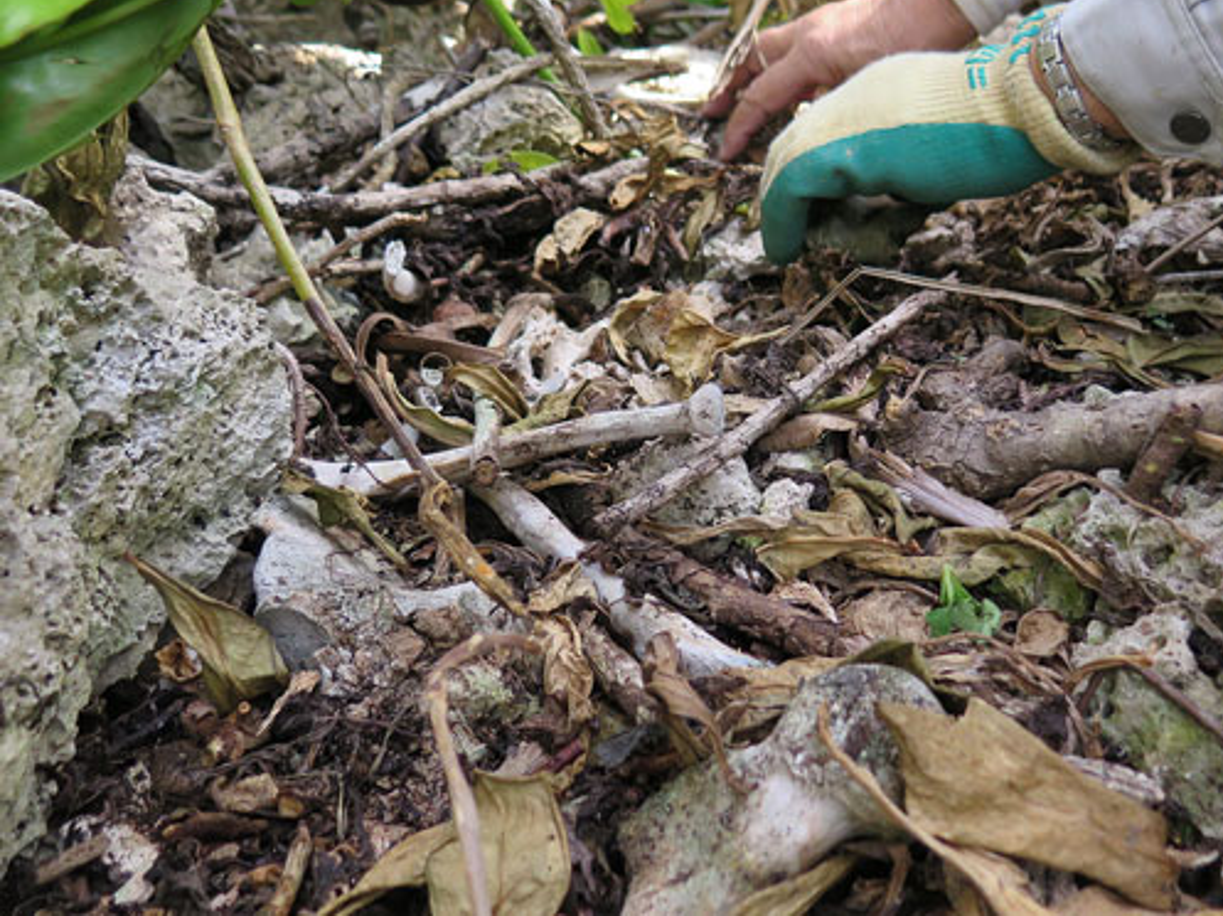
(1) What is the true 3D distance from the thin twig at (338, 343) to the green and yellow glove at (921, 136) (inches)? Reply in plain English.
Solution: It comes to 13.4 inches.
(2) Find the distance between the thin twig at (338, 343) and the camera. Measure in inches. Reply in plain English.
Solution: It's 19.8 inches away.
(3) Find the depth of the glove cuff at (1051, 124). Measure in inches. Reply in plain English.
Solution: 26.2 inches from the camera.
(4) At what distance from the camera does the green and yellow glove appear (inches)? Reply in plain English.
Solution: About 27.0 inches.
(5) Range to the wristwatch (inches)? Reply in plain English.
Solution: 25.9 inches.
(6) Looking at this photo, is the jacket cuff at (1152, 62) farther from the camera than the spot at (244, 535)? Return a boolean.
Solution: True
